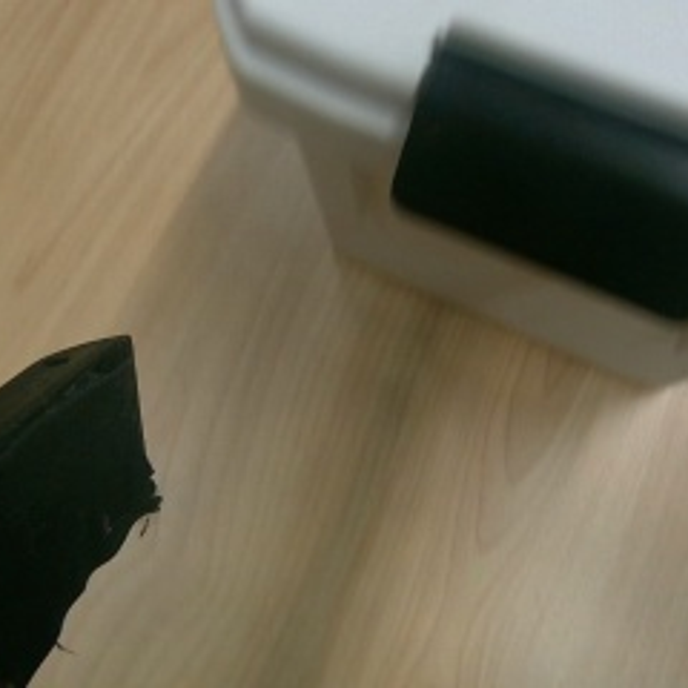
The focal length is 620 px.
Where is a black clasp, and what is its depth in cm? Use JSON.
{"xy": [589, 196], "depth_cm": 11.8}
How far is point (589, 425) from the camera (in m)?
0.248
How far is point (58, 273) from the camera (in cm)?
27.4
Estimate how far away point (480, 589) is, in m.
0.235
